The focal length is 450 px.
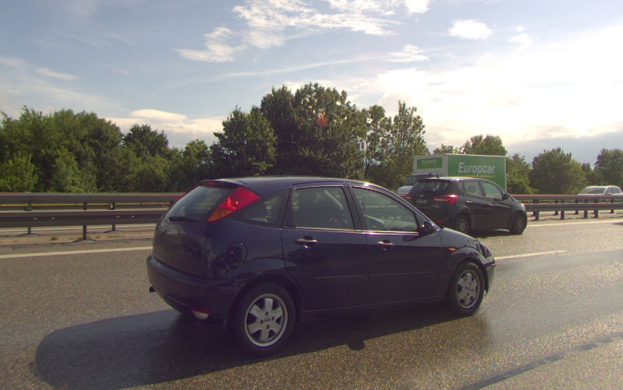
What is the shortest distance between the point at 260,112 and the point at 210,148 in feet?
32.2

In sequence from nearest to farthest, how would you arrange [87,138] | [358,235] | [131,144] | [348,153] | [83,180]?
[358,235] → [348,153] → [83,180] → [87,138] → [131,144]

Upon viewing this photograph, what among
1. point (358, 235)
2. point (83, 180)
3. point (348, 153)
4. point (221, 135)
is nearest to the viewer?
point (358, 235)

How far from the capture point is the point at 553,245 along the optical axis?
10.8 meters

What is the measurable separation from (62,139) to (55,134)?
1459mm

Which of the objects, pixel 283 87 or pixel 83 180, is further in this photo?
pixel 83 180

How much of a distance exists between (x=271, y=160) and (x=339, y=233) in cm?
3750

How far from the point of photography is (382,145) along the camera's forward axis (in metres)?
55.7

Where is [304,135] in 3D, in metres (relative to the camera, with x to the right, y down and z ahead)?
(-0.76, -5.38, 42.40)

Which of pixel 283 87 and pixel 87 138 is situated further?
pixel 87 138

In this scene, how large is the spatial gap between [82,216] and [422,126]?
47.6 m

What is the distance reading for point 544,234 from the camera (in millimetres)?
13047

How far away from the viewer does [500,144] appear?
6075 cm

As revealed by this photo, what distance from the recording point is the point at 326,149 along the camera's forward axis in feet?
142

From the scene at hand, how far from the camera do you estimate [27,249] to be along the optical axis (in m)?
7.73

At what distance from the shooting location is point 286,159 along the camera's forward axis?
43.0 meters

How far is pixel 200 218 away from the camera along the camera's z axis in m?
3.50

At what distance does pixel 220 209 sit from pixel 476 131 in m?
71.2

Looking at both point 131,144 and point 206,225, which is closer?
point 206,225

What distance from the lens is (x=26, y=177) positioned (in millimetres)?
41109

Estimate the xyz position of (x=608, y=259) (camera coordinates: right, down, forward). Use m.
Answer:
(5.51, 1.14, 9.01)

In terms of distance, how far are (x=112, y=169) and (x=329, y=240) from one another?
56.8 meters

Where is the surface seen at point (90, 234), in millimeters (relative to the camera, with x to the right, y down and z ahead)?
(-5289, 906, 10276)
